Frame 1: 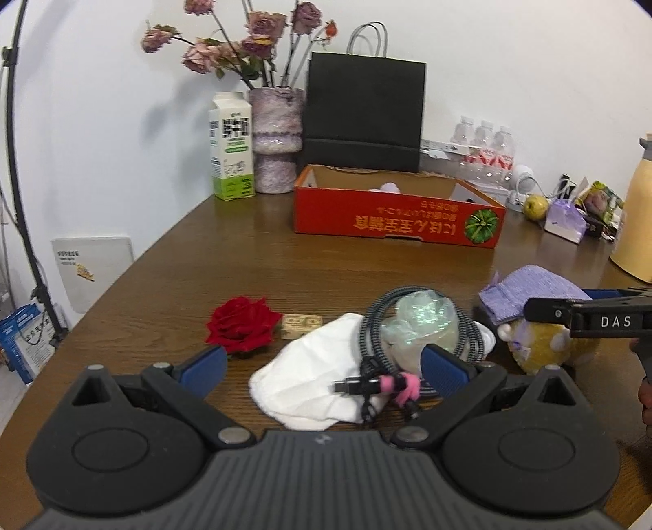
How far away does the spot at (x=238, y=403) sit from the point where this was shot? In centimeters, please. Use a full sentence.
The estimated depth of the spot at (x=238, y=403) from the camera is 18.5 cm.
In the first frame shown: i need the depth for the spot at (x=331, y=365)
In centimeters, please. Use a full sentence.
The spot at (x=331, y=365) lies at roughly 20.1 cm from the camera.
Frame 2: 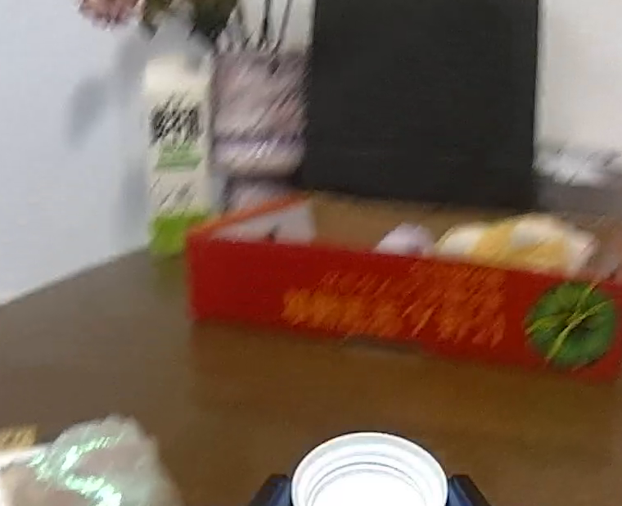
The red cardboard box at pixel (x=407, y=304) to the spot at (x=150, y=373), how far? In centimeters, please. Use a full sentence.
The Euclidean distance from the red cardboard box at pixel (x=407, y=304) to the spot at (x=150, y=373) measures 17.5 cm.
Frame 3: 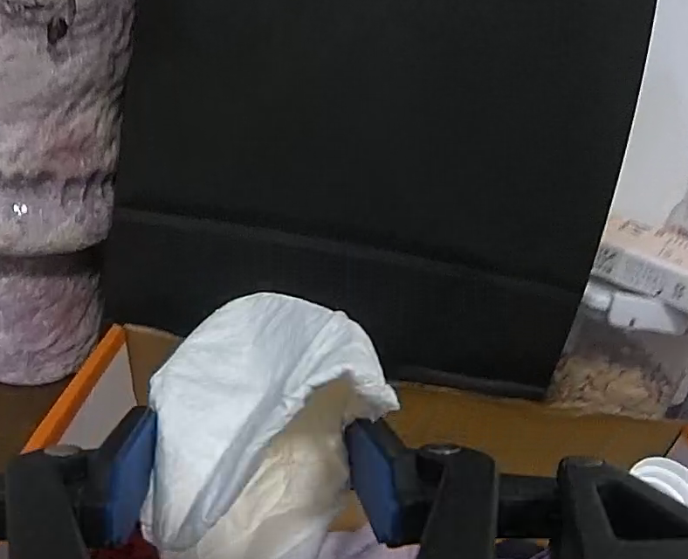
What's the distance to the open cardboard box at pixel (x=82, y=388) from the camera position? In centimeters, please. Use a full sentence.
Judging by eye, the open cardboard box at pixel (x=82, y=388) is 26.5 cm from the camera.
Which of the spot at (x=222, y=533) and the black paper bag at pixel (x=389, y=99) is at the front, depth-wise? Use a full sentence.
Between the spot at (x=222, y=533) and the black paper bag at pixel (x=389, y=99), the one closer to the camera is the spot at (x=222, y=533).
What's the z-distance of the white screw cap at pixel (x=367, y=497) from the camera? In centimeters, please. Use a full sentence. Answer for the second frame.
Judging by eye, the white screw cap at pixel (x=367, y=497) is 13.1 cm from the camera.
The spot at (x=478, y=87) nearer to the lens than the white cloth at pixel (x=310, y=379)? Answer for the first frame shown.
no
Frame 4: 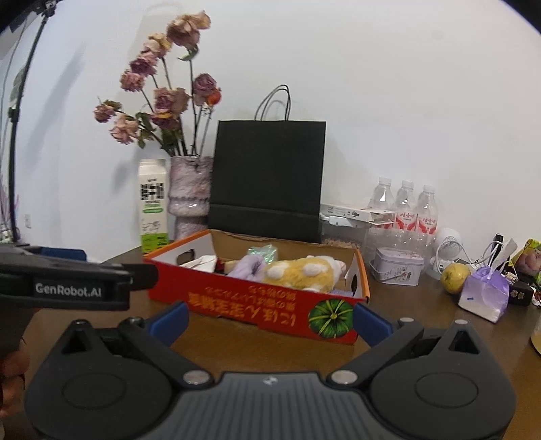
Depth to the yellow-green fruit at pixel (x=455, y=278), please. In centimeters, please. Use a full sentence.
The range from the camera to the yellow-green fruit at pixel (x=455, y=278) is 42.6 cm.
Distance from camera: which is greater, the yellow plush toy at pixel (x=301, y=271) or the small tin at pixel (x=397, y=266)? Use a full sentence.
Between the yellow plush toy at pixel (x=301, y=271) and the small tin at pixel (x=397, y=266), the greater distance from the camera belongs to the small tin.
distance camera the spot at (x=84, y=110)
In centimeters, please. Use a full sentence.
In camera coordinates, the spot at (x=84, y=110) has a depth of 72.1 cm.
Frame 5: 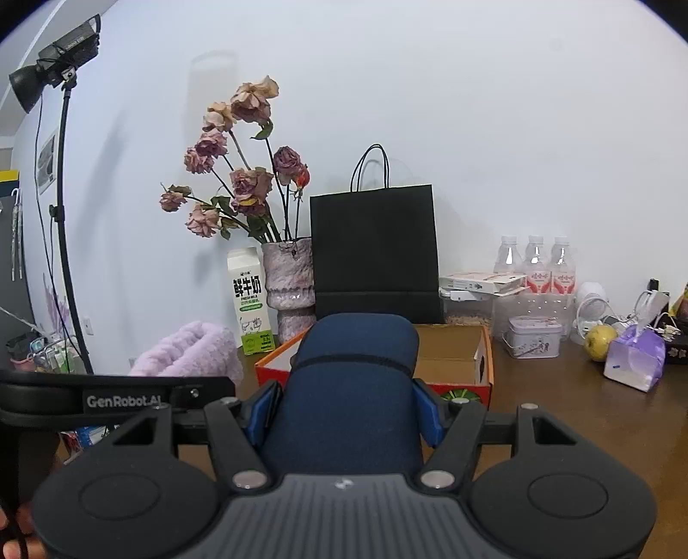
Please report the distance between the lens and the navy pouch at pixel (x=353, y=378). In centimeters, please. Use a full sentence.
The distance from the camera to the navy pouch at pixel (x=353, y=378) comes out to 12.4 cm.
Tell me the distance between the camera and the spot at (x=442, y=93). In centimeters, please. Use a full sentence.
In this image, the depth of the spot at (x=442, y=93) is roughly 57.2 cm.
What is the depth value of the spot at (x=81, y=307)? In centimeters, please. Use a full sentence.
The distance from the camera to the spot at (x=81, y=307) comes out to 123.5 cm.
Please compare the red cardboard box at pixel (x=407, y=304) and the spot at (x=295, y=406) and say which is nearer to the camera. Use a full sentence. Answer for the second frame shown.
Of the red cardboard box at pixel (x=407, y=304) and the spot at (x=295, y=406), the camera is closer to the spot at (x=295, y=406).
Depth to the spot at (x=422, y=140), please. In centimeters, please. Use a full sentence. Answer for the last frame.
Seen from the camera, the spot at (x=422, y=140) lies at a depth of 62.1 cm.
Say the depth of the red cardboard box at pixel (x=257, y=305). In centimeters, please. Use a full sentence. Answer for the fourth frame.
The red cardboard box at pixel (x=257, y=305) is at a depth of 31.8 cm.
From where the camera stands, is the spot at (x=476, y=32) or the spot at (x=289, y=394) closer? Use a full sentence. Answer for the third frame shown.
Looking at the spot at (x=476, y=32) and the spot at (x=289, y=394), the camera sits closer to the spot at (x=289, y=394).
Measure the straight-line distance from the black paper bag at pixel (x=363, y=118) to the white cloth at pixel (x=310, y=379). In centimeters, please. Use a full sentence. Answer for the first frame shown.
The vector from the black paper bag at pixel (x=363, y=118) to the white cloth at pixel (x=310, y=379) has a length of 57.1 cm.
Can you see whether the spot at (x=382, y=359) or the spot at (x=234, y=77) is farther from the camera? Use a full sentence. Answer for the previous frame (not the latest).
Between the spot at (x=382, y=359) and the spot at (x=234, y=77), the object deeper in the scene is the spot at (x=234, y=77).
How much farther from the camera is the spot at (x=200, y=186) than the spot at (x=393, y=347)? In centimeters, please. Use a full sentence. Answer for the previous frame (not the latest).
Seen from the camera, the spot at (x=200, y=186) lies further off than the spot at (x=393, y=347) by about 50.5 cm.
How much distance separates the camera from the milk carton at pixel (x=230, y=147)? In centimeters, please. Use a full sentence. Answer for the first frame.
Measured from the camera, the milk carton at pixel (x=230, y=147) is 56.7 cm away.
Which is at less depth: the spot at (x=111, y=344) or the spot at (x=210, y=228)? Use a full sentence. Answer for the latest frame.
Of the spot at (x=210, y=228) and the spot at (x=111, y=344), the one nearer the lens is the spot at (x=210, y=228).
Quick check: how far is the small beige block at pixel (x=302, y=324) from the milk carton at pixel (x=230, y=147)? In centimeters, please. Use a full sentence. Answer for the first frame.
Between the small beige block at pixel (x=302, y=324) and the milk carton at pixel (x=230, y=147), the distance is 47.2 cm.
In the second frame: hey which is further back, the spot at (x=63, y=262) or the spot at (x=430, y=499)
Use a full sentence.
Of the two, the spot at (x=63, y=262) and the spot at (x=430, y=499), the farther is the spot at (x=63, y=262).
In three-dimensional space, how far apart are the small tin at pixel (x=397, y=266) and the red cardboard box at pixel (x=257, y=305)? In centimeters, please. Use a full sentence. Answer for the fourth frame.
The distance separating the small tin at pixel (x=397, y=266) and the red cardboard box at pixel (x=257, y=305) is roughly 33.9 cm.
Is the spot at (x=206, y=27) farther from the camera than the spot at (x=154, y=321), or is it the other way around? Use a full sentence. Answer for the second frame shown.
Between the spot at (x=206, y=27) and the spot at (x=154, y=321), the greater distance from the camera belongs to the spot at (x=206, y=27).
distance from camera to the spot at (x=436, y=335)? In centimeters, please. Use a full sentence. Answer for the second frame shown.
Seen from the camera, the spot at (x=436, y=335) lies at a depth of 39.8 cm.
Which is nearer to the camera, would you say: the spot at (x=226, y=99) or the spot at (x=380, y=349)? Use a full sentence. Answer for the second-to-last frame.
Comparing how far the spot at (x=226, y=99) and the spot at (x=380, y=349) are from the camera, the nearer is the spot at (x=380, y=349).
